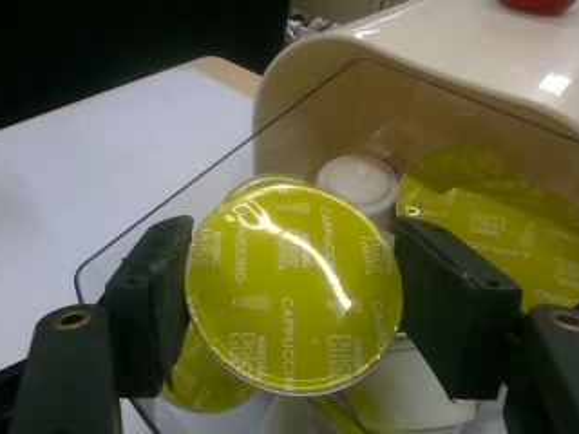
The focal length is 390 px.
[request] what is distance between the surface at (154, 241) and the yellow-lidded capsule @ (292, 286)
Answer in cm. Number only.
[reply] 3.1
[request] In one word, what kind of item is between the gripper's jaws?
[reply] Capsule
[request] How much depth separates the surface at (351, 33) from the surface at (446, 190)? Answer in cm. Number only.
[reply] 4.5
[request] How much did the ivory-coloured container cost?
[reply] The photo can't show that.
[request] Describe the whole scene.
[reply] A dark two-jawed gripper holds a coffee capsule with a shiny yellow-green lid printed with the word "Cappuccino". Behind it is a clear-sided, cream-coloured container holding more capsules with similar lids and some white items. The container sits on a pale table, with a dark area in the upper left.
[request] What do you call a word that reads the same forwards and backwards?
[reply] A word that reads the same in both directions is called a palindrome.
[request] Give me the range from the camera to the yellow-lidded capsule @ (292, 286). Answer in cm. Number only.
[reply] 8.5
